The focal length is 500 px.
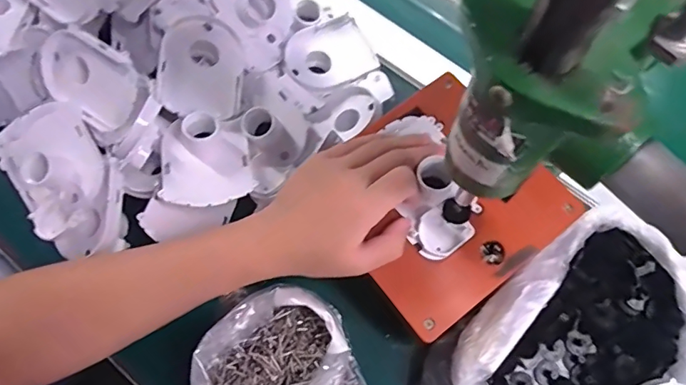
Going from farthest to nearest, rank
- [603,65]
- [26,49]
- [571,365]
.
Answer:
1. [26,49]
2. [571,365]
3. [603,65]

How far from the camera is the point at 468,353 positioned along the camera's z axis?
33.7 centimetres

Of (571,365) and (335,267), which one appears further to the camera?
(571,365)

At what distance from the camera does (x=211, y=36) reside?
42.2cm

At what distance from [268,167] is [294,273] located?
109 millimetres

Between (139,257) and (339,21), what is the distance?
0.272 m

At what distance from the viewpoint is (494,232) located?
1.146 feet

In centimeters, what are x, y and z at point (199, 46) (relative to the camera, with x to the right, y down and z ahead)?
(-11.7, -11.9, 41.6)

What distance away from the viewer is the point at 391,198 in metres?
0.320

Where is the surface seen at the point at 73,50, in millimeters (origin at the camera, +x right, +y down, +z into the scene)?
(-218, -115, 418)

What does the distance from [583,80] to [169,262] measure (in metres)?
0.281

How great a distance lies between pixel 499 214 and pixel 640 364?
15.6cm

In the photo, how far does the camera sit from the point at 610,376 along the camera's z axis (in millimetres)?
359

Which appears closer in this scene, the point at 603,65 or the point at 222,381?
the point at 603,65

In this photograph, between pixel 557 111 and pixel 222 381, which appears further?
pixel 222 381

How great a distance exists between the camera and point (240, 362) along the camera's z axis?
0.354 m

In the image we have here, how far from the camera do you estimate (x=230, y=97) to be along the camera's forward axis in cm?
40.9

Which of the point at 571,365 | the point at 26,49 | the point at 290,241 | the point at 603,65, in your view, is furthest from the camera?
the point at 26,49

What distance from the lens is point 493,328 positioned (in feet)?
1.113

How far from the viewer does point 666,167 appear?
191 millimetres

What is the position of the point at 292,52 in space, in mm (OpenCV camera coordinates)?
(-44, -125, 451)

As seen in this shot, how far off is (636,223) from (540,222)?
0.077 metres

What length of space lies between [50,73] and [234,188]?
7.85 inches
